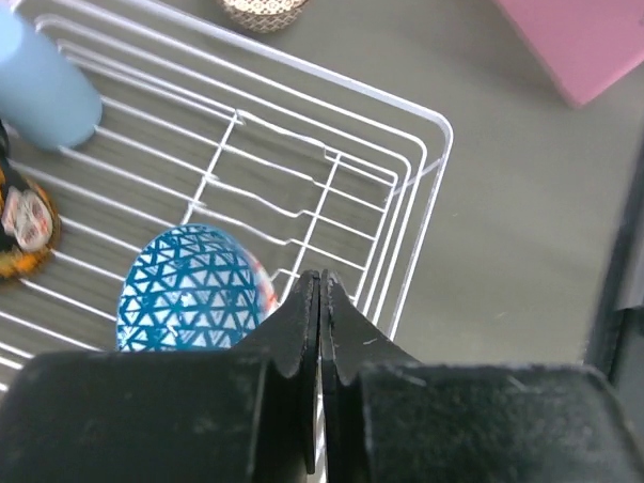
Which side edge of the image is the blue-patterned bowl located at (189,296) not close to, left or right?

right

Tapping the blue-patterned bowl located at (189,296) on its left edge sends it which way, toward the centre or away from the centre of the image?

toward the centre

